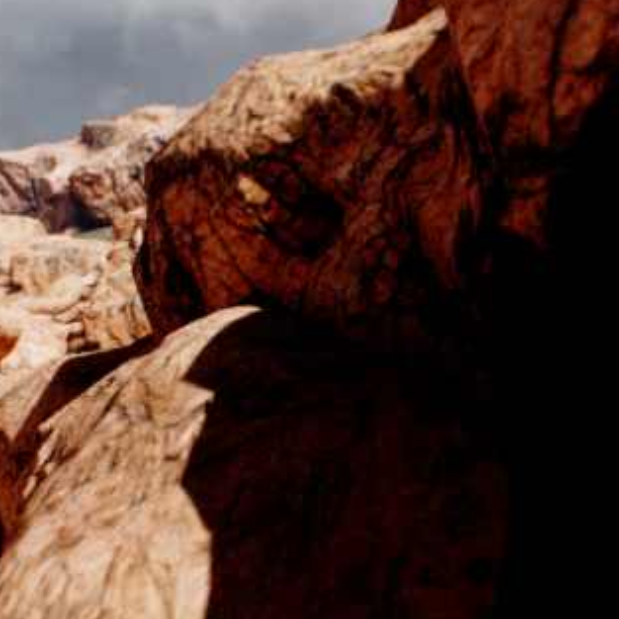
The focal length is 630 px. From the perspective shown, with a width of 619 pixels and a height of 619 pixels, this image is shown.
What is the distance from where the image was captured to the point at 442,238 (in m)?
12.3

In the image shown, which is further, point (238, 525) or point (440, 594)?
point (238, 525)

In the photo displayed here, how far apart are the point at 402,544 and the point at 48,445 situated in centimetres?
1055

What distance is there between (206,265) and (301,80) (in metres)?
5.58

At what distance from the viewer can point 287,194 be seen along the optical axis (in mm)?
16483

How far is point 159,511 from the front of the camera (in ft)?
31.0

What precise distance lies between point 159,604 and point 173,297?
42.0ft

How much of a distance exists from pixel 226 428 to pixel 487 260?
5514mm

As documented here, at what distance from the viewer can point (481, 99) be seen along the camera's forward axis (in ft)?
32.1

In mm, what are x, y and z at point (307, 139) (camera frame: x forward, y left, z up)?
(16310, 64, 4176)

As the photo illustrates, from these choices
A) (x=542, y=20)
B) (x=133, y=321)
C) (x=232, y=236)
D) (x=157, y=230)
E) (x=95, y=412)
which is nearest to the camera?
(x=542, y=20)

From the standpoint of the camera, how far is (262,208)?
16.6 metres

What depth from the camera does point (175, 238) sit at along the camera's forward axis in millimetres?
19081

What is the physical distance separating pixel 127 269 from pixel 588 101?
6254 cm

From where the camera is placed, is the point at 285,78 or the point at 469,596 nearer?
the point at 469,596

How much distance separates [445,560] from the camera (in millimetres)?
7350

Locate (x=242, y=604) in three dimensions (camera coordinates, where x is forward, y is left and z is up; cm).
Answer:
(757, 84, -369)

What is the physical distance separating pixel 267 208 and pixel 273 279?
1836 mm

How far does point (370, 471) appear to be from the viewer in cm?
858

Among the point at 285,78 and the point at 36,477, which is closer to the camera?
the point at 36,477

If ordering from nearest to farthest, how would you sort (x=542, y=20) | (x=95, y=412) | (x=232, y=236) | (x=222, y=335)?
(x=542, y=20) < (x=222, y=335) < (x=95, y=412) < (x=232, y=236)

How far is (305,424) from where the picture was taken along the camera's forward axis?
9.80 m

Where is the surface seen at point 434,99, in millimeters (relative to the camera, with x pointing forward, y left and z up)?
(13197, -2490, 4141)
